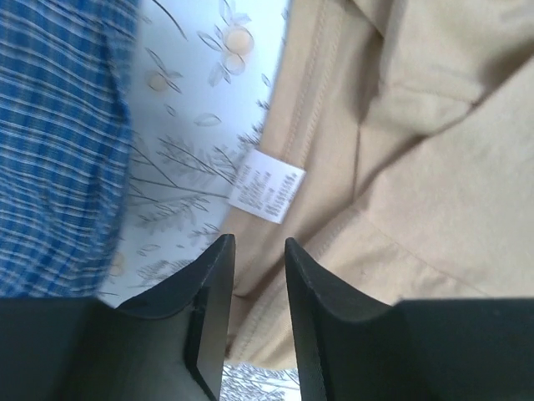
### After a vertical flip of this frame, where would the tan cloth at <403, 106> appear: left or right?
right

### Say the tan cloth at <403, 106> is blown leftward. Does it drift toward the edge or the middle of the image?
the middle

